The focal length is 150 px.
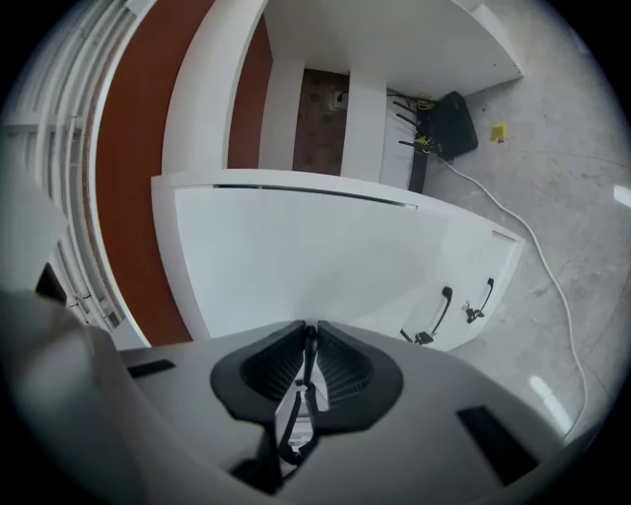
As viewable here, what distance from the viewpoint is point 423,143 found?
48.6 centimetres

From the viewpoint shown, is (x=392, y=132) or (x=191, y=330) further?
(x=191, y=330)

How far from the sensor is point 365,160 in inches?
18.65

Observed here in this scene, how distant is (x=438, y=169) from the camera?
48.3 cm

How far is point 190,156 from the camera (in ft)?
0.314

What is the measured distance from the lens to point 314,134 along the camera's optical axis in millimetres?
514

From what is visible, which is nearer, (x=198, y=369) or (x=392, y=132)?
(x=198, y=369)

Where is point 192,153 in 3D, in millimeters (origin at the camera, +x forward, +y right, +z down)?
(96, -109, -87)

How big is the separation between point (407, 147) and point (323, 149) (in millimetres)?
369

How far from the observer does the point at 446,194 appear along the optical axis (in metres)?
0.461

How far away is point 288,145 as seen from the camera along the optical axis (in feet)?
1.576

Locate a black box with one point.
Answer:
(455,123)

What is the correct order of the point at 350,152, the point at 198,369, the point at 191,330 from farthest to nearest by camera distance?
the point at 191,330
the point at 350,152
the point at 198,369

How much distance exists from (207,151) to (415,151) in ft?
2.548

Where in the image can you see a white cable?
[536,242]

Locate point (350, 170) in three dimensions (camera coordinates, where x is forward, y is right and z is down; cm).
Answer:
(48.2, 12.8, -28.7)

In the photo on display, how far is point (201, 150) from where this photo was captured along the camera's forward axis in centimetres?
9.8

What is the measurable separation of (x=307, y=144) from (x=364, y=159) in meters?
0.239

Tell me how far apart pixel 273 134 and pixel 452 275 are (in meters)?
0.642
